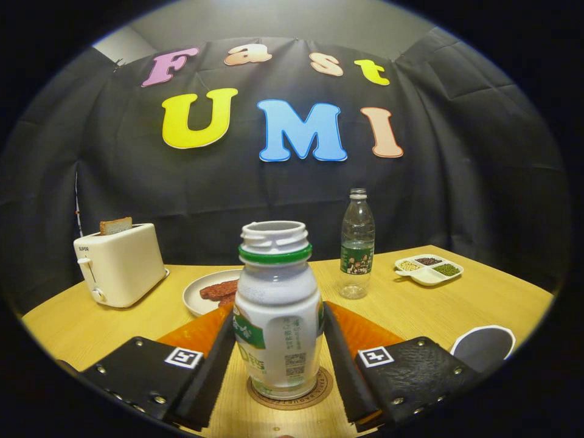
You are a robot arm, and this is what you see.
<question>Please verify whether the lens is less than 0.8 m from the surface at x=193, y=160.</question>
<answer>Yep</answer>
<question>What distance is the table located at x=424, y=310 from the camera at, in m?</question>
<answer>It's 0.243 m away.</answer>
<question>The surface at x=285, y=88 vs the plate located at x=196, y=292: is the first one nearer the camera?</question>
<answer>Nope</answer>
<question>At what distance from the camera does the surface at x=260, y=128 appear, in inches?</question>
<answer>24.3 in or so.</answer>
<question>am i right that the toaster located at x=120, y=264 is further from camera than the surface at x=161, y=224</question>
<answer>Nope</answer>
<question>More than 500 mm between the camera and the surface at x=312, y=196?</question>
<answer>Yep</answer>
